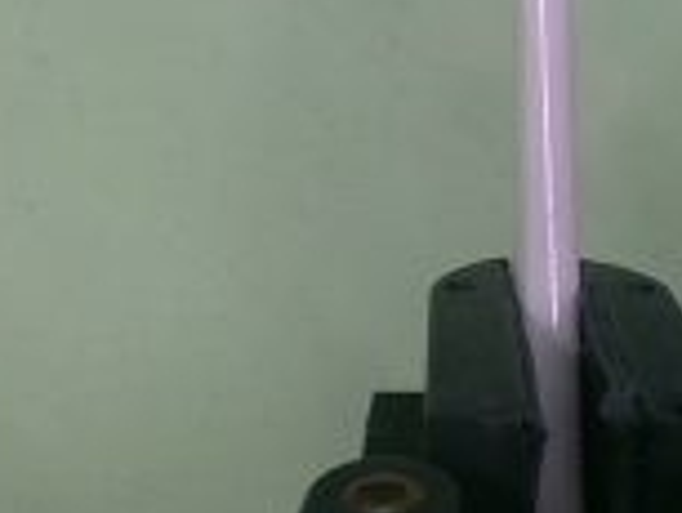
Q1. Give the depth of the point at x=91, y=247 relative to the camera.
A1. 15.6 centimeters, roughly.

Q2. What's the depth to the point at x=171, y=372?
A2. The camera is 15.3 centimeters from the point at x=171, y=372.

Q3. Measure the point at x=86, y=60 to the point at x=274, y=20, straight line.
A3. About 3.0 centimeters.

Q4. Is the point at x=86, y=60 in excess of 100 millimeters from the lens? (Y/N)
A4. Y

